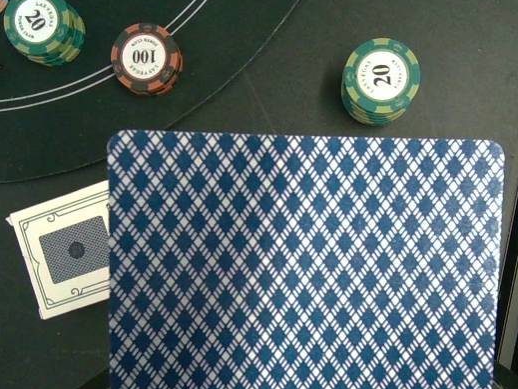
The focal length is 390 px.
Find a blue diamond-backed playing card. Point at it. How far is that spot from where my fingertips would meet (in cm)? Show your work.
Where the fingertips would meet: at (305, 354), depth ≈ 9.6 cm
Blue diamond-backed playing card: at (303, 298), depth ≈ 6.2 cm
Forward = object depth − fingertip depth = 6.2 − 9.6 = -3.4 cm
Right of the fingertips ≈ 0.0 cm
Down from the fingertips ≈ -2.1 cm
Distance = √(forward² + right² + down²) = √((-3.4)² + 0.0² + (-2.1)²) = 4.0 cm
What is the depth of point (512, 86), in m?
0.228
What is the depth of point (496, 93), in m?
0.229
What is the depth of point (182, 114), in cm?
23.7
